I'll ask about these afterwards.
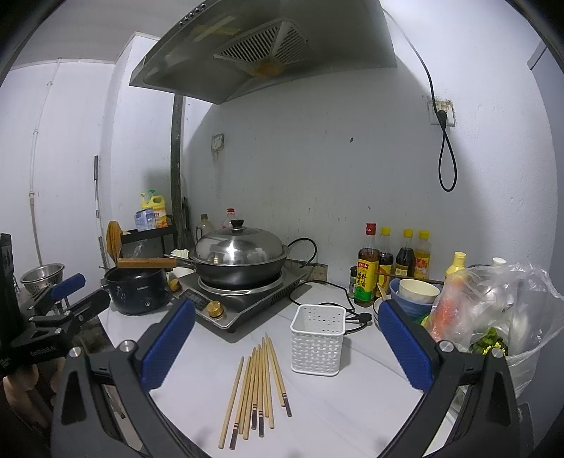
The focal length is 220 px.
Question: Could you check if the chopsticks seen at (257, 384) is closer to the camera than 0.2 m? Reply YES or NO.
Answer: NO

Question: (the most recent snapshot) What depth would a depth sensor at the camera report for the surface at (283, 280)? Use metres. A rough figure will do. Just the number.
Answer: 0.67

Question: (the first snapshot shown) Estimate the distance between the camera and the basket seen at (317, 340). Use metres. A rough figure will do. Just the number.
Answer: 0.35

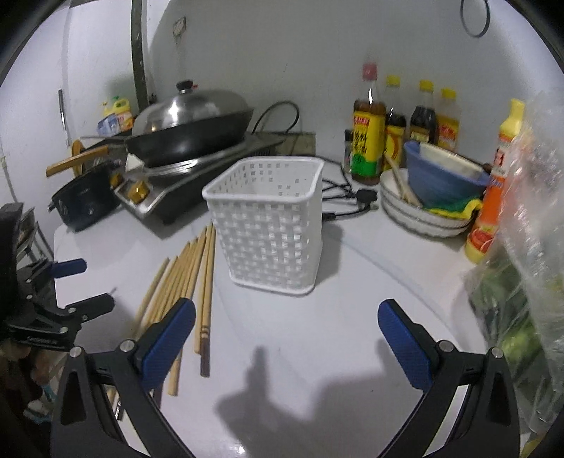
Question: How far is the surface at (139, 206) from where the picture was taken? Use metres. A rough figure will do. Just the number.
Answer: 0.30

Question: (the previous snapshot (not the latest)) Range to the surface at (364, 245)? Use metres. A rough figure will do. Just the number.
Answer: 0.73

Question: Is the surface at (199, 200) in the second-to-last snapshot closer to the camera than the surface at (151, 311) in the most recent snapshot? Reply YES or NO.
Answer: NO

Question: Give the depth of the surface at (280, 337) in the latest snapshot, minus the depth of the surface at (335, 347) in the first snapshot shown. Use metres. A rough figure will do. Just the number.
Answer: -0.16

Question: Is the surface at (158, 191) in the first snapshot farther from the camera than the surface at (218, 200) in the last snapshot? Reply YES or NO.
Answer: YES

